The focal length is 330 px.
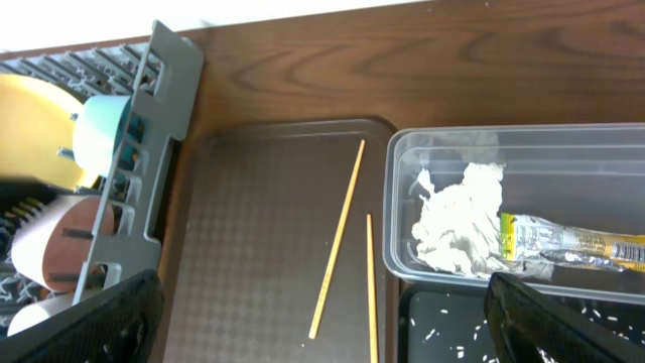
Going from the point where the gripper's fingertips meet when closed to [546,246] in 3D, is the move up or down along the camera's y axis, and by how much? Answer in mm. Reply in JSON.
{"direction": "down", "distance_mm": 28}

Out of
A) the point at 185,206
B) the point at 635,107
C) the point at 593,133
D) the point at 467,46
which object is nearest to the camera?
the point at 593,133

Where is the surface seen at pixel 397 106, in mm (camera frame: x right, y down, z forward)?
(100, -94, 419)

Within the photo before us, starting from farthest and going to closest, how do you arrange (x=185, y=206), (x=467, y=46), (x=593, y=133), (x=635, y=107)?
(x=185, y=206) → (x=467, y=46) → (x=635, y=107) → (x=593, y=133)

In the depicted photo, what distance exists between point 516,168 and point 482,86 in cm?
11.2

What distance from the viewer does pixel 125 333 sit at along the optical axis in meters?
0.08

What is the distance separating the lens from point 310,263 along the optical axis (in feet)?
1.27

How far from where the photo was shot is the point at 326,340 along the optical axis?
357 mm

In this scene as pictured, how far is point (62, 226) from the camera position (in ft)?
1.17

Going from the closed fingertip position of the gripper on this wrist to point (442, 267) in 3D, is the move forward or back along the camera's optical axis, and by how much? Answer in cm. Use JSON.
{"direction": "forward", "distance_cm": 22.6}

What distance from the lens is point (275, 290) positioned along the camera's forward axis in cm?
38.9

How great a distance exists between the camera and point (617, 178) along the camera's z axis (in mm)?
327

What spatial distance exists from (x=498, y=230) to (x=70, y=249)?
46.5 cm

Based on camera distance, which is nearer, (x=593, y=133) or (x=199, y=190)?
(x=593, y=133)

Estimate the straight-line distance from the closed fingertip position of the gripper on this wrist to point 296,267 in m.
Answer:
0.30

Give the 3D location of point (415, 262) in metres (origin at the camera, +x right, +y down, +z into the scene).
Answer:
(0.099, 0.085, 0.336)

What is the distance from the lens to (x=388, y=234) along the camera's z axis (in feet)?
0.90

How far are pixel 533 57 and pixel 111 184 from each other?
1.722 feet

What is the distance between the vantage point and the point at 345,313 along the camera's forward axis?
0.36 meters

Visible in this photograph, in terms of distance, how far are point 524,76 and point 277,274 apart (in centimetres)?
37.9

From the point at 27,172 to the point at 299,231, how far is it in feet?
1.23

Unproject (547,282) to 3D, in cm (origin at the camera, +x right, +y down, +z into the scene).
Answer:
(21.5, 9.7, 30.5)

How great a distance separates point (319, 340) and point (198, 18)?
52.4cm

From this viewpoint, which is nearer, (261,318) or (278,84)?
(261,318)

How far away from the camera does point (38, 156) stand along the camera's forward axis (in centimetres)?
44.4

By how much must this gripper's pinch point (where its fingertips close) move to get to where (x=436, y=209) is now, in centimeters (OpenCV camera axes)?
(12.4, -0.4, 25.0)

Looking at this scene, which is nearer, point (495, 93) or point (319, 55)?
point (495, 93)
